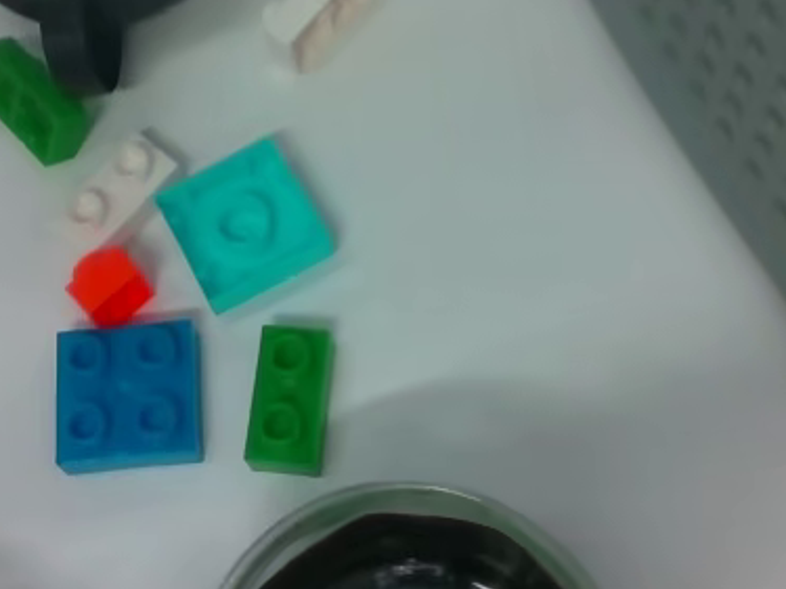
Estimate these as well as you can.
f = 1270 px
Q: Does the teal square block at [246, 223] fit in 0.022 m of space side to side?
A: No.
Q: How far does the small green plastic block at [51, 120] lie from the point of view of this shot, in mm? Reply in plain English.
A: The camera sees the small green plastic block at [51, 120] at a depth of 306 mm.
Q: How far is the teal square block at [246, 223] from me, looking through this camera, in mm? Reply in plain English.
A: The teal square block at [246, 223] appears at a camera distance of 294 mm.
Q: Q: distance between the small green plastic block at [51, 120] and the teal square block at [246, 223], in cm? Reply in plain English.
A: Going straight from the small green plastic block at [51, 120] to the teal square block at [246, 223] covers 5.5 cm.
